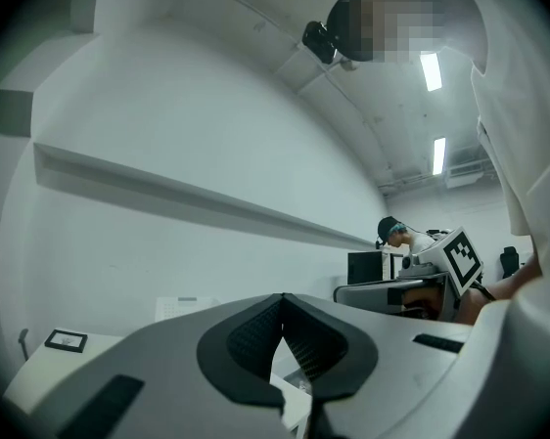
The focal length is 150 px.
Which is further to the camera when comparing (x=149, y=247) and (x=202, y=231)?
(x=202, y=231)

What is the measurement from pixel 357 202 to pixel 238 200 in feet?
6.36

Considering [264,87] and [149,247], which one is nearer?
[149,247]

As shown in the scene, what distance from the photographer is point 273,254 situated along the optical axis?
1.11 metres

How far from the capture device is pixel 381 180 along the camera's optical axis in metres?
3.29

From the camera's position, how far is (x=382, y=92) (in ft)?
4.73

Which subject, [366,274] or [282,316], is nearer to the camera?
[282,316]

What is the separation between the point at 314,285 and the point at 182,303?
3.870ft

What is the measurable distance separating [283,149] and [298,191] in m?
0.38

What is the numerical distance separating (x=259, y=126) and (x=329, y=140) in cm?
126.3

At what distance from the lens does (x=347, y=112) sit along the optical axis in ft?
5.93

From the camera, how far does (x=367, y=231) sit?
219.6 cm

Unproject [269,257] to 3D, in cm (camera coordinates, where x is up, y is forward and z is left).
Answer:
(-28.4, 108.2, 4.1)

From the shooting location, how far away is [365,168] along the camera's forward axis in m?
2.88

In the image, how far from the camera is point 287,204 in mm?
1078

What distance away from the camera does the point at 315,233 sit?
4.861 feet

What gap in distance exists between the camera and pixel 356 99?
5.451 feet

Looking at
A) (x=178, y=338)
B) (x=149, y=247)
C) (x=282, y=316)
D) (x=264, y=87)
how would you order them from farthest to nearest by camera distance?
(x=264, y=87) → (x=149, y=247) → (x=282, y=316) → (x=178, y=338)

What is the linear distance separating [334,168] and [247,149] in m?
1.25

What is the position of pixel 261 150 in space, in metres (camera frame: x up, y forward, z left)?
(0.504, 1.012, 0.099)

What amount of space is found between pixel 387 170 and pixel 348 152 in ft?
4.87

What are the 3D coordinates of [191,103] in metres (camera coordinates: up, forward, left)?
(0.710, 0.705, 0.523)

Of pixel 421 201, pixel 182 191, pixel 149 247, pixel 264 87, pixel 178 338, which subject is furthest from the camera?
pixel 421 201
